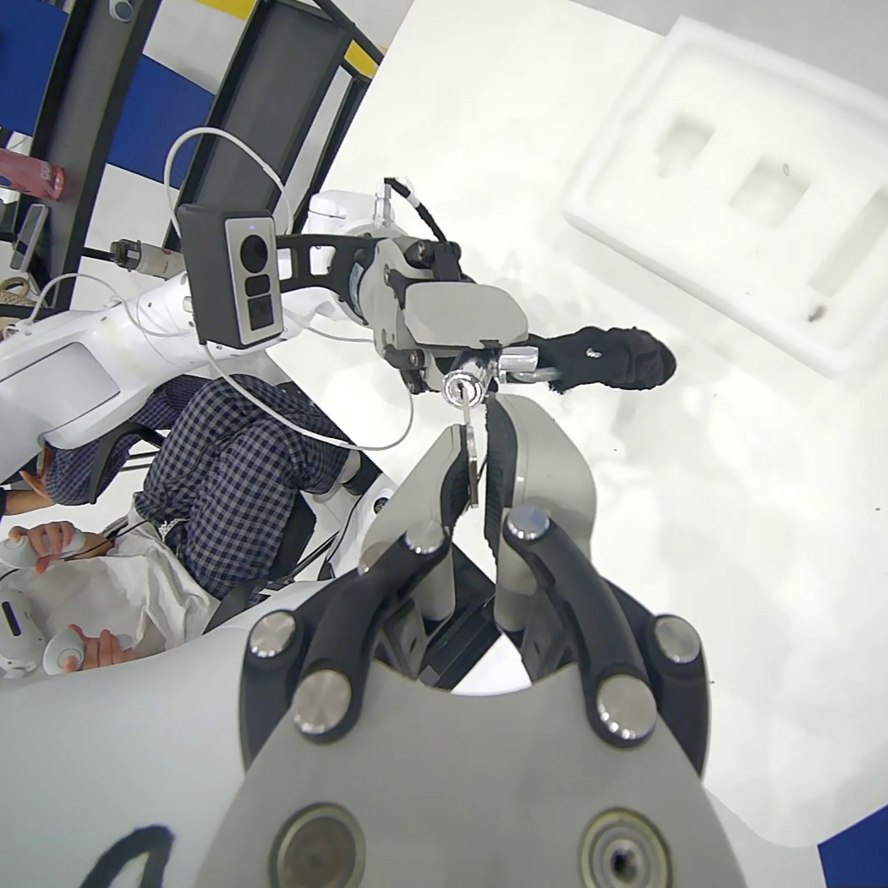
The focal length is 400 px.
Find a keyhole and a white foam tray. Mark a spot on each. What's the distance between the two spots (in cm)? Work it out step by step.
Keyhole: at (460, 386), depth ≈ 17.1 cm
White foam tray: at (773, 190), depth ≈ 33.7 cm
Gap across the image ≈ 32.9 cm
Depth gap = 33.7 − 17.1 = 16.6 cm
Total distance = √(gap across the image² + depth gap²) = √(32.9² + 16.6²) = 36.9 cm
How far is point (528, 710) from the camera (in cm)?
5.6
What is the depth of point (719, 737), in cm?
41.7
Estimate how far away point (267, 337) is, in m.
0.222
